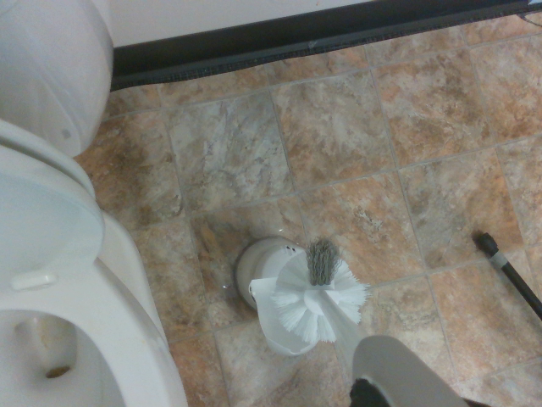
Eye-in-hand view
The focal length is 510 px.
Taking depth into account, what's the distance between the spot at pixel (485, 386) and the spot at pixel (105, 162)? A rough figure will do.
783 mm
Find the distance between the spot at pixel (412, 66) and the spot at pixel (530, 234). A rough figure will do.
393 mm
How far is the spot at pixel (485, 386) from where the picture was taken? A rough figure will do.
926 mm
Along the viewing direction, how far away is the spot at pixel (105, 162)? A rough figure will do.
905 mm
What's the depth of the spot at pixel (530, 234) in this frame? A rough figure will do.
986 mm
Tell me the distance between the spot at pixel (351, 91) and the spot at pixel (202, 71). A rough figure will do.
286 mm
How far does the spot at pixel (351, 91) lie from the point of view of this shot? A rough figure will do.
989 mm
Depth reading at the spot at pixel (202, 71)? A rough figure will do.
957 mm
